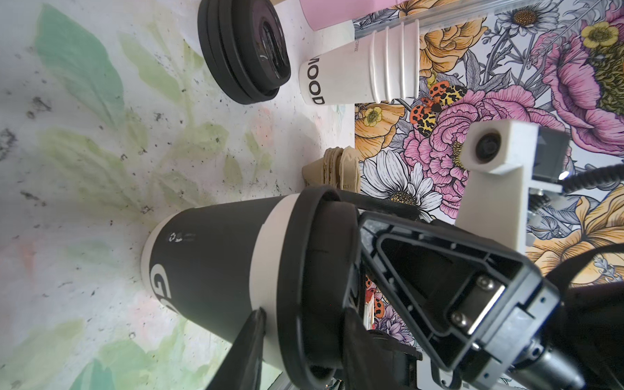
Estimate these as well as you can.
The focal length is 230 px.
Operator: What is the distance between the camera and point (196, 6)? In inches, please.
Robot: 7.0 inches
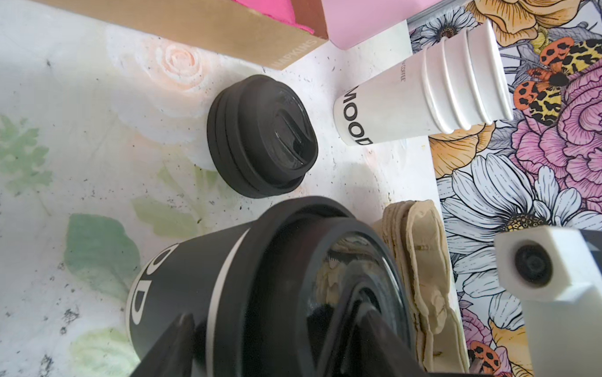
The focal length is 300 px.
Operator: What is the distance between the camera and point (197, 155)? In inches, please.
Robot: 7.9 inches
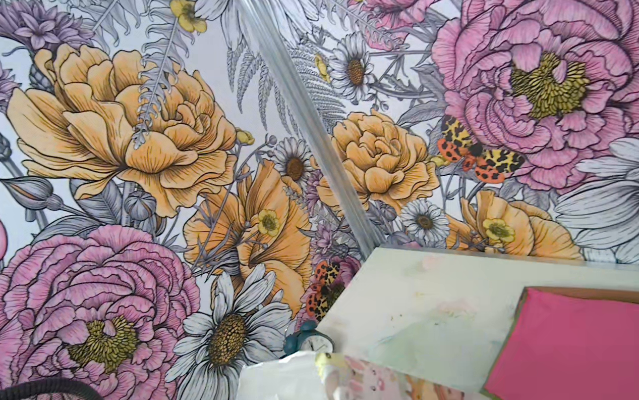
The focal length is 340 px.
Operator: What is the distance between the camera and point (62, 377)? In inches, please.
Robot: 20.3 inches
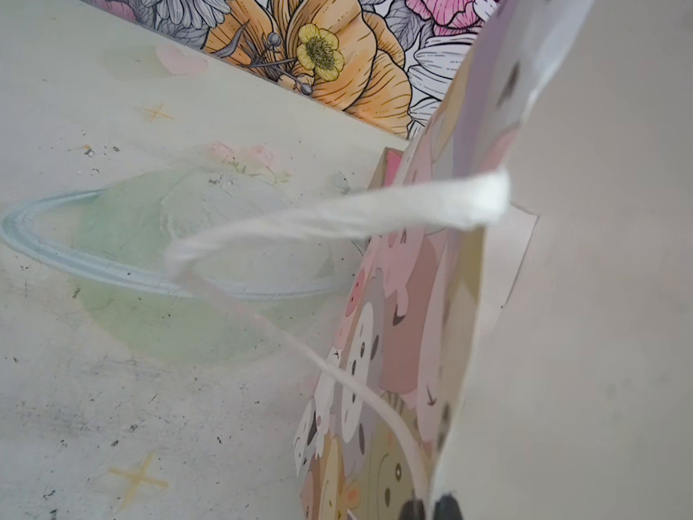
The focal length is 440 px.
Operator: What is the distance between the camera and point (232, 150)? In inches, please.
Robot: 19.2 inches
